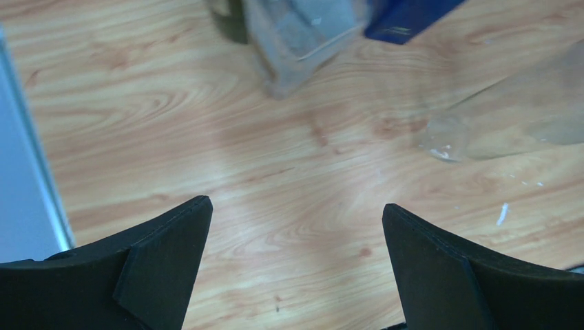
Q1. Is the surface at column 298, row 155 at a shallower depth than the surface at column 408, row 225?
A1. No.

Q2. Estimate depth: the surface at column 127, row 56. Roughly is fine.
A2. 347 millimeters.

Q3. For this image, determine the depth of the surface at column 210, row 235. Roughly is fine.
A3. 375 millimeters.

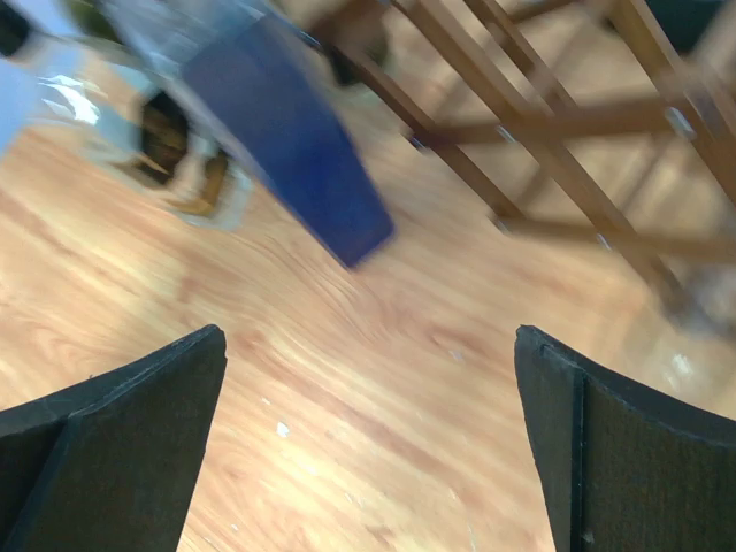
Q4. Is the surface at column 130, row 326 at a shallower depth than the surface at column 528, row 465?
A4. No.

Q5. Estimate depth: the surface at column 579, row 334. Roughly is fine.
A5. 389 millimeters.

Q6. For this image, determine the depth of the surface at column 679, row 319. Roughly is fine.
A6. 372 millimeters.

